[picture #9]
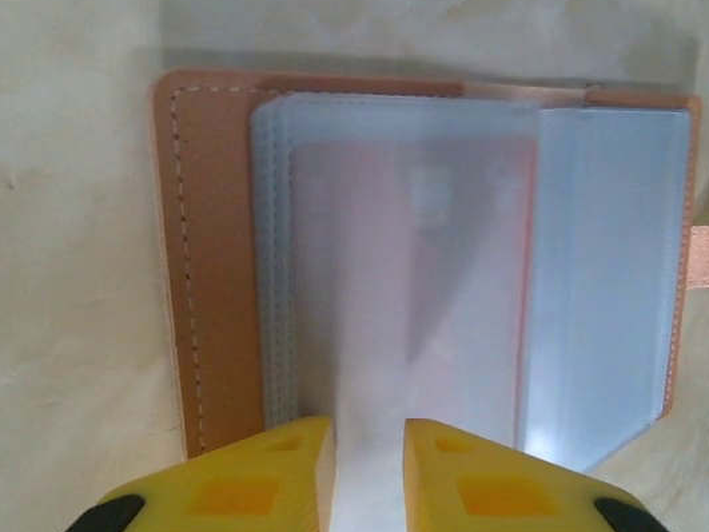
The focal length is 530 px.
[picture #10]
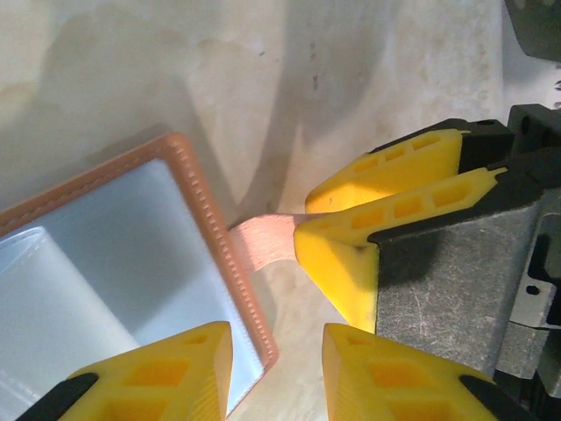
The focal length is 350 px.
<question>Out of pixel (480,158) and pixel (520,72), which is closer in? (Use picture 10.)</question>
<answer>pixel (480,158)</answer>
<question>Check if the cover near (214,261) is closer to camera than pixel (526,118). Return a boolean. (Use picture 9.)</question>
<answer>true</answer>
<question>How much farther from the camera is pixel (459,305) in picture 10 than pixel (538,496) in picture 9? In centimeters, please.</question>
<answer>2.0 cm</answer>
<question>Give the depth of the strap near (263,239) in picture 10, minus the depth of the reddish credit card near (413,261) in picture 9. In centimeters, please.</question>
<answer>3.9 cm</answer>
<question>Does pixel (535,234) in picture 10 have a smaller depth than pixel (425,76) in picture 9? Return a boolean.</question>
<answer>true</answer>
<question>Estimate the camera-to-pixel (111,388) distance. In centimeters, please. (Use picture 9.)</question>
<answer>8.2 cm</answer>
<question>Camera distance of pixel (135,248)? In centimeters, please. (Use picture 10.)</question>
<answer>10.4 cm</answer>
